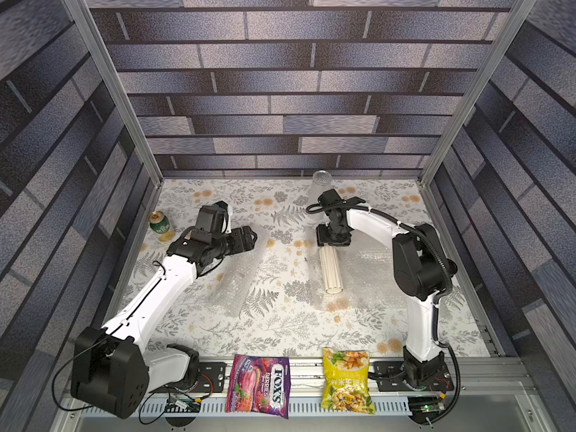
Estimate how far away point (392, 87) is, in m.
0.97
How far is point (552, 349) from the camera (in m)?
0.69
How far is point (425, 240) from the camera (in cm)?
59.2
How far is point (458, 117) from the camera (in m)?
1.01
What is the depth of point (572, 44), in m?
0.64
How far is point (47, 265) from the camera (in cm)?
67.3
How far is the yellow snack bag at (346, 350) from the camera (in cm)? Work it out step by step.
Real size ≈ 12.9 cm
Endpoints: (322, 348), (370, 351)
Size in the image = √((370 − 322)² + (351 − 348)²) = 48 px
Focal length ≈ 280 px
Distance from the camera = focal length × real size / size in the image = 280 × 12.9 / 48 = 75.2 cm
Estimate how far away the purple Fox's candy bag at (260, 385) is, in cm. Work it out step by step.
Real size ≈ 16.4 cm
Endpoints: (228, 382), (291, 388)
Size in the image = √((291 − 228)² + (388 − 382)²) = 63 px
Distance from the camera = focal length × real size / size in the image = 280 × 16.4 / 63 = 72.9 cm
